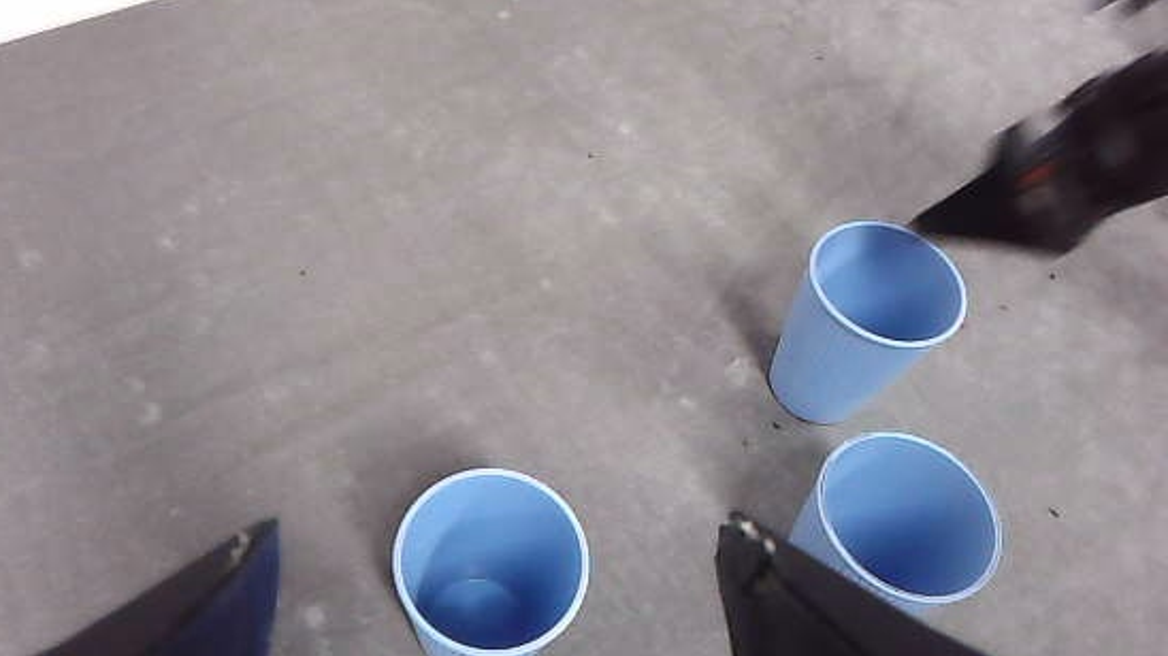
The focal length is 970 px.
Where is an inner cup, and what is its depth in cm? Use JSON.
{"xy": [877, 275], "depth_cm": 55.0}
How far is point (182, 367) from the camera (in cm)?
57.3
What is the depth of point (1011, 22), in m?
0.826
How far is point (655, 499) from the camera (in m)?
0.554
